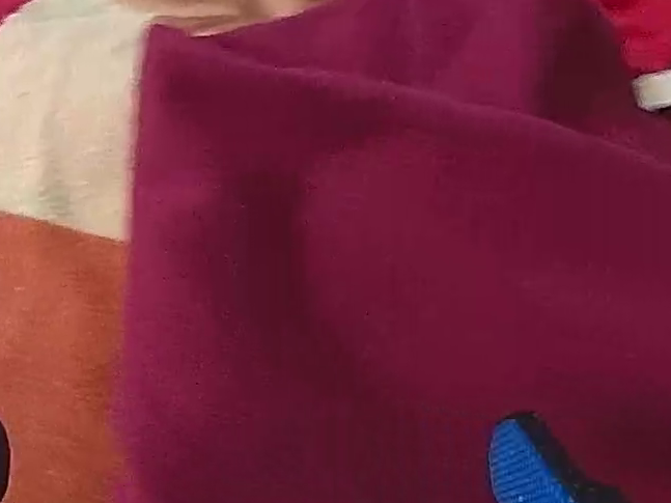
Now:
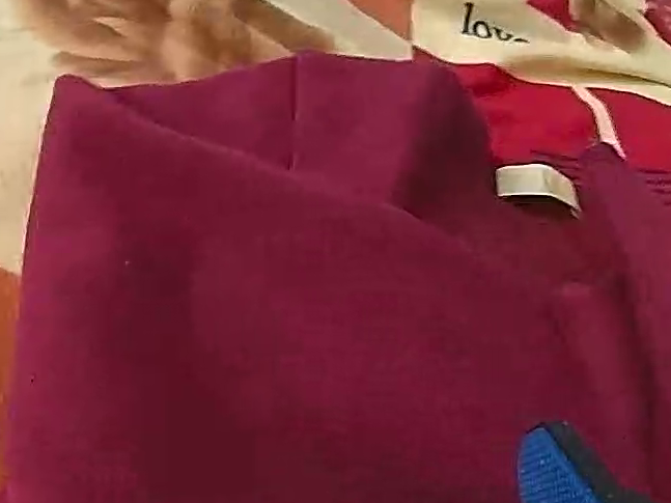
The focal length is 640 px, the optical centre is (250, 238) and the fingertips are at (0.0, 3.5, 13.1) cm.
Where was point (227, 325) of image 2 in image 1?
[352, 261]
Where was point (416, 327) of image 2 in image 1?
[569, 243]
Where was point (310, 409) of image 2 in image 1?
[447, 346]
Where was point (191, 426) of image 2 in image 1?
[318, 380]
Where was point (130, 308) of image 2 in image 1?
[243, 256]
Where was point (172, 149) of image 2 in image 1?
[275, 83]
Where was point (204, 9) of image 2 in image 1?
out of view
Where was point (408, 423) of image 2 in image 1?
[566, 354]
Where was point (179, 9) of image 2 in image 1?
out of view
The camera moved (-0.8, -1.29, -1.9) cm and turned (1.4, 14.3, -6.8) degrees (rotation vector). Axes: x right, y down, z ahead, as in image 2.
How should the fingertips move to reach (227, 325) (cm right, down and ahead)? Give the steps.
In image 1: (352, 261)
Lens distortion: small
With the camera's turn undone = (352, 261) rotated by (-1.4, -14.3, 6.8) degrees = (187, 279)
Parallax in y = 279 - 325 = -46 px
Pixels from centre = 279 - 238 = 41 px
Depth = (focal length · move down - pixels from centre · move ahead) / parallax = (640 · (-1.29) - 41 · (-1.9)) / (-46) = (-825.6 - (-77.9)) / (-46) = -747.7 / (-46) = 16.3 cm
Right of the camera = (x - centre x) · depth / focal length = (227 - 250) · 16.3 / 640 = -0.6 cm
Down from the camera = (y - centre y) · depth / focal length = (325 - 238) · 16.3 / 640 = 2.2 cm
Offset = (right, down, depth) - fingertips = (-0.6, 2.2, 16.3) - (0.0, 3.5, 13.1) = (-0.6, -1.3, 3.2) cm
Would the fingertips close on that exact spot? no
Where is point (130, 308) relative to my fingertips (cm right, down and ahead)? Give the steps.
In image 1: (243, 256)
Lens distortion: small
With the camera's turn undone = (243, 256) rotated by (-1.4, -14.3, 6.8) degrees = (77, 262)
Parallax in x = 77 - 130 = -53 px
Pixels from centre = 77 - 250 = -173 px
Depth = (focal length · move right - pixels from centre · move ahead) / parallax = (640 · (-0.8) - (-173) · (-1.9)) / (-53) = (-512 - 328.7) / (-53) = -840.7 / (-53) = 15.9 cm
Right of the camera = (x - centre x) · depth / focal length = (130 - 250) · 15.9 / 640 = -3.0 cm
Down from the camera = (y - centre y) · depth / focal length = (308 - 238) · 15.9 / 640 = 1.7 cm
Offset = (right, down, depth) - fingertips = (-3.0, 1.7, 15.9) - (0.0, 3.5, 13.1) = (-3.0, -1.8, 2.8) cm
Would the fingertips close on that exact spot? no
